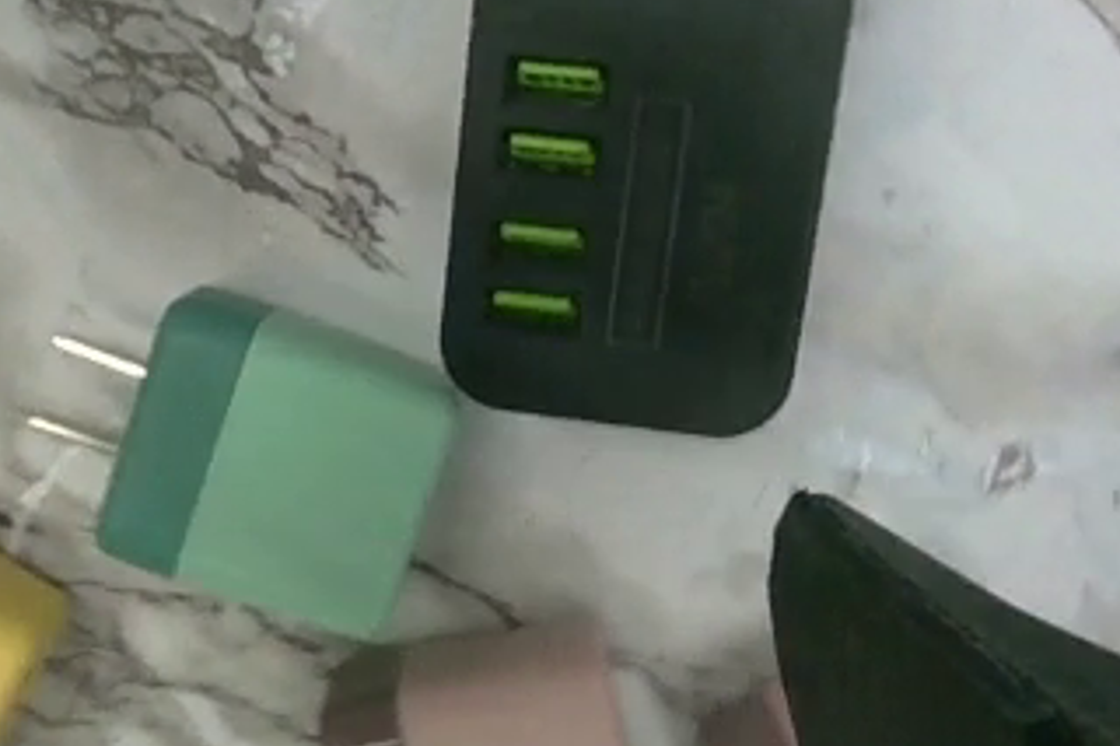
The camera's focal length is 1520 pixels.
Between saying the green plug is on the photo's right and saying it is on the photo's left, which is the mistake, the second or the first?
The first
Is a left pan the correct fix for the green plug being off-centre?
Yes
